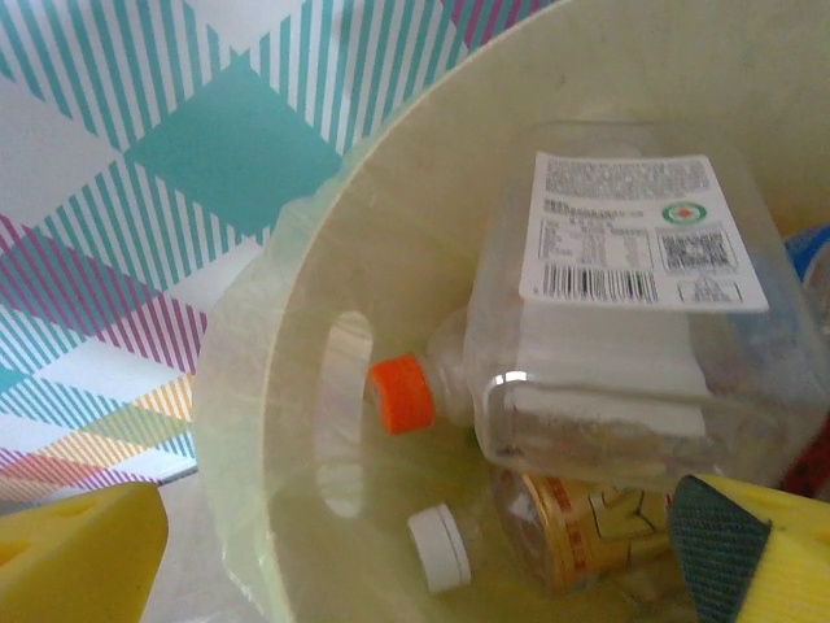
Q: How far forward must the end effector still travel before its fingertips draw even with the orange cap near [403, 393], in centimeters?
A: 9.6
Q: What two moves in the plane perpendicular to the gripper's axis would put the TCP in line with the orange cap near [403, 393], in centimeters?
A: 0.4 to the left, then 4.3 down
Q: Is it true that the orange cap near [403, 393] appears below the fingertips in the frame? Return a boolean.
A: False
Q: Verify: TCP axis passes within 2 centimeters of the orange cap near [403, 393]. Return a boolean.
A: False
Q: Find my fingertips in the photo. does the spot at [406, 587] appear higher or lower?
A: Lower
